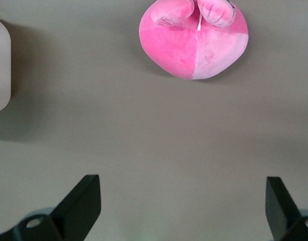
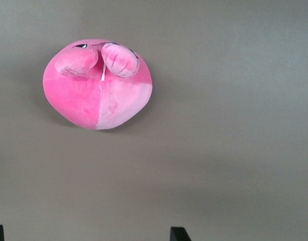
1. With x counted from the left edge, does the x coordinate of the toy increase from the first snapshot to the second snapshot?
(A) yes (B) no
B
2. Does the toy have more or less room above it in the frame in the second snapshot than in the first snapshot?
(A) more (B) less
A
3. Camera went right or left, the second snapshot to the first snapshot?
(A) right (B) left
B
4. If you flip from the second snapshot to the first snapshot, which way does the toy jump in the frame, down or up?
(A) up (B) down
A
